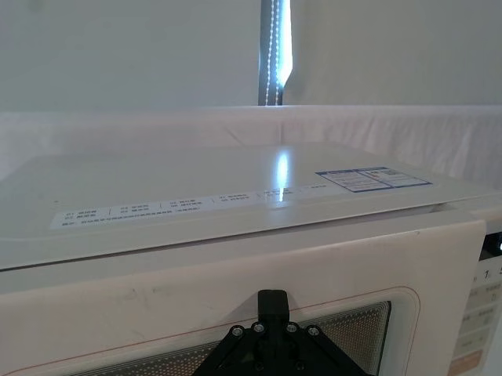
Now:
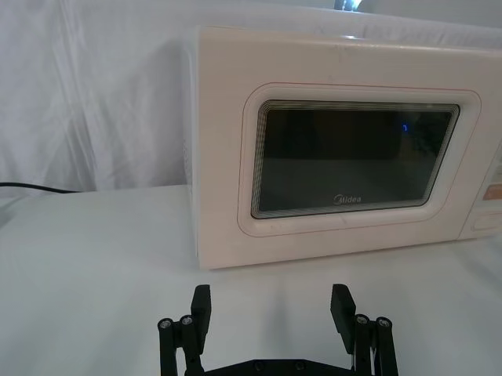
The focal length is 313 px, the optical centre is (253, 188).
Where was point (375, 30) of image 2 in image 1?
[295, 125]
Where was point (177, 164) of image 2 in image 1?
hidden
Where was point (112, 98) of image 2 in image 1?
out of view
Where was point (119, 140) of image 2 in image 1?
out of view
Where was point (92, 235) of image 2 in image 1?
out of view
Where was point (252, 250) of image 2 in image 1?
out of view
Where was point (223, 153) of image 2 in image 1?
out of view
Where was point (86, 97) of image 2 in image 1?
out of view
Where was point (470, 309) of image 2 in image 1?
out of view
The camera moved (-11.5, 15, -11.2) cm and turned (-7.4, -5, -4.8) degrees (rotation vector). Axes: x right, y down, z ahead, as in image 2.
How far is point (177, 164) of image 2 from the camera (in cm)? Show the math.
Match in image 1: hidden, so can't triangulate
Depth ≈ 61.7 cm
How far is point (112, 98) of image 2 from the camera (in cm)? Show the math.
Match in image 1: out of view, so can't triangulate
Depth ≈ 52.6 cm
